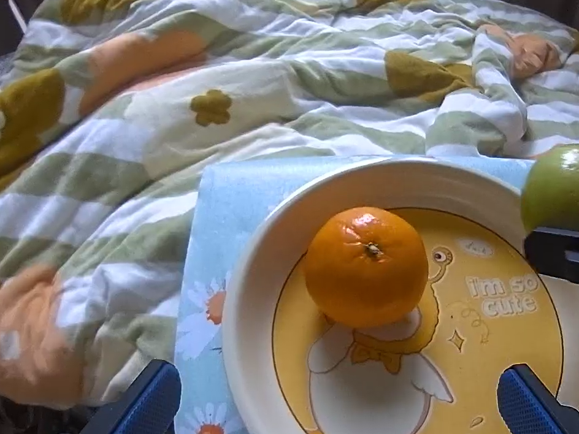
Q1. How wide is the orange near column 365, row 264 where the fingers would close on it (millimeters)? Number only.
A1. 56

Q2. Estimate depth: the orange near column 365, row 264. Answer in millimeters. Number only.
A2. 160

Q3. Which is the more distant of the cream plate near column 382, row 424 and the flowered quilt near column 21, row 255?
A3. flowered quilt

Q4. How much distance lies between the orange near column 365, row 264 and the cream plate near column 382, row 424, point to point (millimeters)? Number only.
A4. 78

